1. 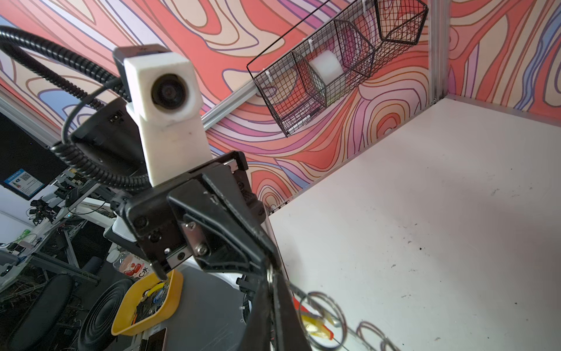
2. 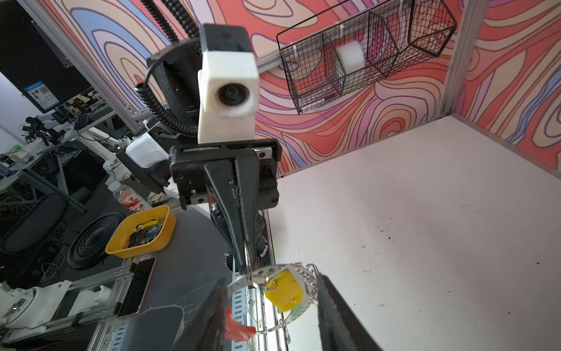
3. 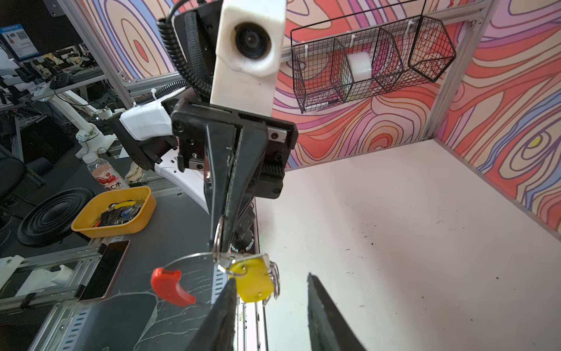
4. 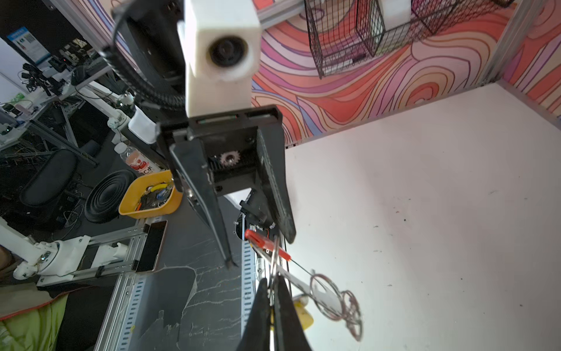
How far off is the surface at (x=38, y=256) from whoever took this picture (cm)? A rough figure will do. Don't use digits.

Sixty-six centimetres.

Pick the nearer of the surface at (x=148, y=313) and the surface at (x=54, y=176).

The surface at (x=148, y=313).

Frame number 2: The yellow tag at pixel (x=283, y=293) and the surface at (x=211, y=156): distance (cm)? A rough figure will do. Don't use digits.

Eleven centimetres.

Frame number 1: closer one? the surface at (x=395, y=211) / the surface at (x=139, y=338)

The surface at (x=395, y=211).

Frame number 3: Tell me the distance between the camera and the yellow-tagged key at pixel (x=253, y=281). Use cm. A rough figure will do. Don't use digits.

Twelve centimetres.

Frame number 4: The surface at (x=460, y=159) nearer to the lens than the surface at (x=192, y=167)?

No.

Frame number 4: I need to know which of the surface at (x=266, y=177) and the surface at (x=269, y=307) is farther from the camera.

The surface at (x=266, y=177).

